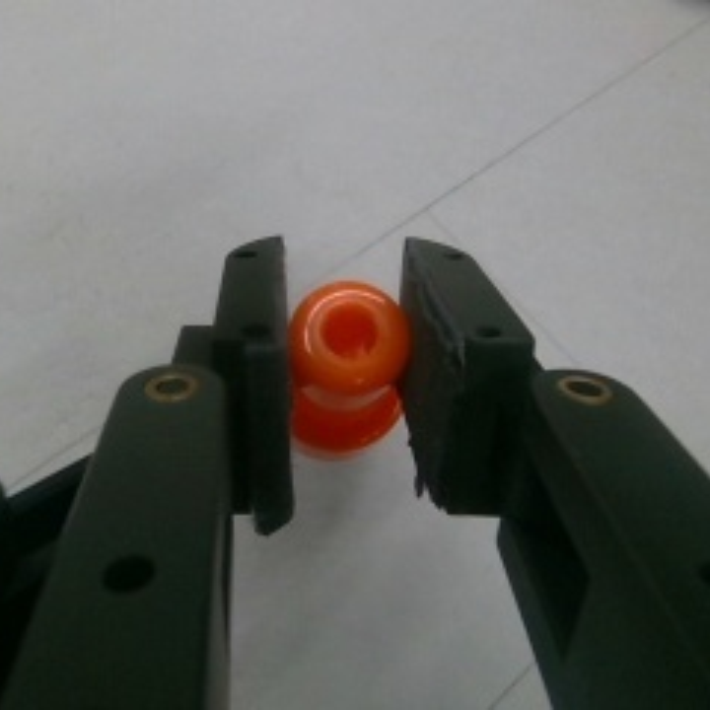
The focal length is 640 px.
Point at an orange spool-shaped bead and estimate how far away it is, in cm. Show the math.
Position in the image: (347, 323)
Edge pixels: (350, 282), (350, 454)
Span in the image = 454 - 282 = 172 px
Physical span ~ 3.1 cm
Depth = focal length * physical span / span in the image = 640 * 3.1 / 172 = 11.5 cm
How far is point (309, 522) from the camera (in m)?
0.13
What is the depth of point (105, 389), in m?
0.14
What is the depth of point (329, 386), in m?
0.10
